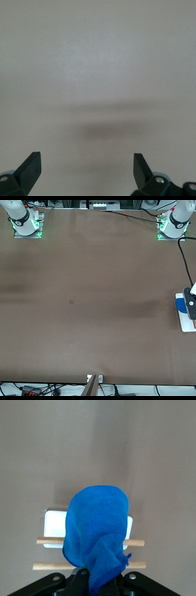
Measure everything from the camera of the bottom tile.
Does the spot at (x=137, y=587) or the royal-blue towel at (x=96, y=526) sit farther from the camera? The royal-blue towel at (x=96, y=526).
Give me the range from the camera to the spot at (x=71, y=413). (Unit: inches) 14.6 in.
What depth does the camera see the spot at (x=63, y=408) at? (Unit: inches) 14.5 in.
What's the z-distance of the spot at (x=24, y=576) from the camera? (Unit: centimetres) 46.1 cm.
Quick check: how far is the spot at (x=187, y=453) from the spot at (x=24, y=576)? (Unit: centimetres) 58.2 cm.
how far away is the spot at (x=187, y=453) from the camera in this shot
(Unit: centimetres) 43.0 cm.
